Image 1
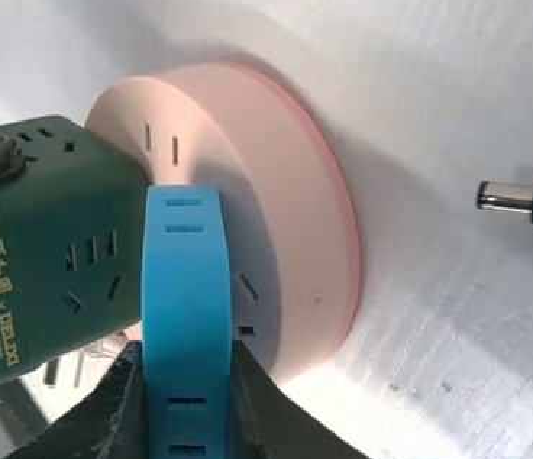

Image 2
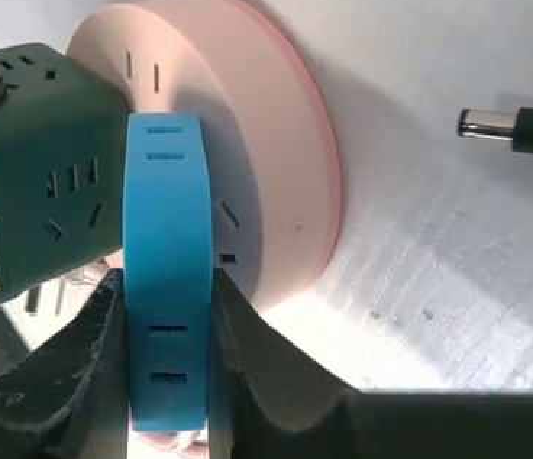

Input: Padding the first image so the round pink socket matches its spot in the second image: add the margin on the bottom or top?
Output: bottom
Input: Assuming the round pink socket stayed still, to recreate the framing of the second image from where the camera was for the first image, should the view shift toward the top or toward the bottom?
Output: toward the bottom
